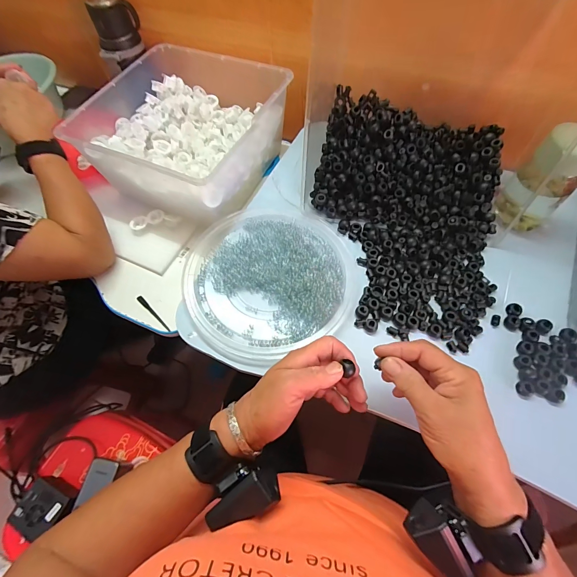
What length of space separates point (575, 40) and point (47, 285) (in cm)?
87.0

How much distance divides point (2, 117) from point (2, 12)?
0.547 m

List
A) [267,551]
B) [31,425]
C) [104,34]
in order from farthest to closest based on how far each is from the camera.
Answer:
[31,425] → [104,34] → [267,551]

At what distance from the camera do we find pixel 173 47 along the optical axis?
622mm

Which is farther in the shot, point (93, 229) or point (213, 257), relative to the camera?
point (93, 229)

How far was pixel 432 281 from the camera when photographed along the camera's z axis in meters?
0.438

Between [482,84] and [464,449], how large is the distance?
507mm

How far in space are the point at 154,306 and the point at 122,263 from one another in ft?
0.346

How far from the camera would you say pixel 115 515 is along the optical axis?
10.73 inches

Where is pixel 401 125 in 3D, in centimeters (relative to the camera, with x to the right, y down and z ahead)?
(17.0, -24.5, 47.6)

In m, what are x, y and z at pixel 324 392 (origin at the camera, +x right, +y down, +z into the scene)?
(0.039, 0.115, 0.350)

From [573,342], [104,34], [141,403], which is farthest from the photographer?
[141,403]

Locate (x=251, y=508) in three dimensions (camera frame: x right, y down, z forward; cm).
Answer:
(-3.1, 18.9, 27.1)

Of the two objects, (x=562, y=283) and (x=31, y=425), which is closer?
(x=562, y=283)

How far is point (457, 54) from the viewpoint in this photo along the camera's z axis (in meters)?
0.463

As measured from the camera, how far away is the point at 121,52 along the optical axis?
1.949 feet

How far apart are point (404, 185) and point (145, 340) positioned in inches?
38.62

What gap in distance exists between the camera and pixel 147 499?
279mm

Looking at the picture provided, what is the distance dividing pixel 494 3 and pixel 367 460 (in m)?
0.677

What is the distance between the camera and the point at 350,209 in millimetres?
482

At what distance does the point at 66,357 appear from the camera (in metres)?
0.748

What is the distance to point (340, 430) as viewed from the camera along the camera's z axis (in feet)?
1.863

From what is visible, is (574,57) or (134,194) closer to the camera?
(574,57)
